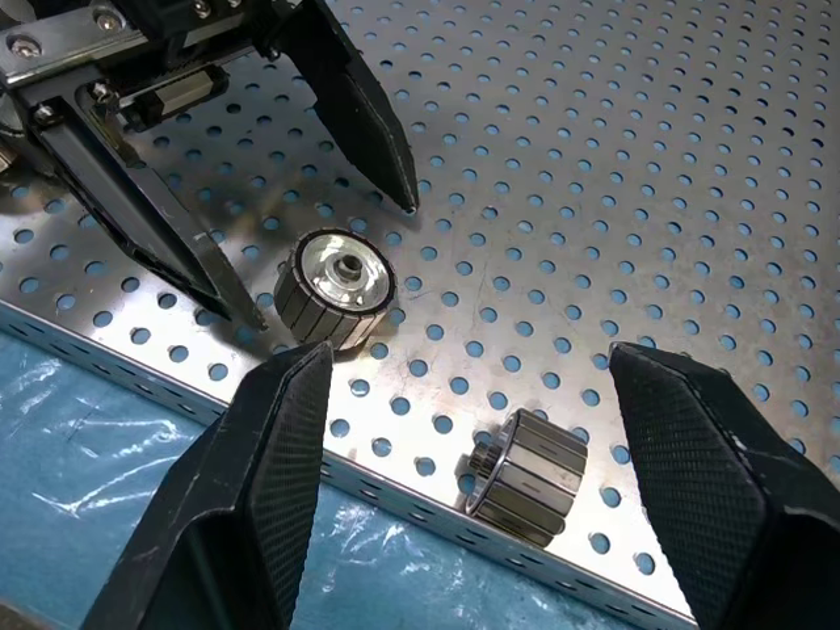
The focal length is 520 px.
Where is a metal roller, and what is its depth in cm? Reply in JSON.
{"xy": [529, 471], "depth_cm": 13.7}
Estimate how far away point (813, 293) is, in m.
0.215
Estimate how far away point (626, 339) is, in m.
0.196
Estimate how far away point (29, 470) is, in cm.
15.0
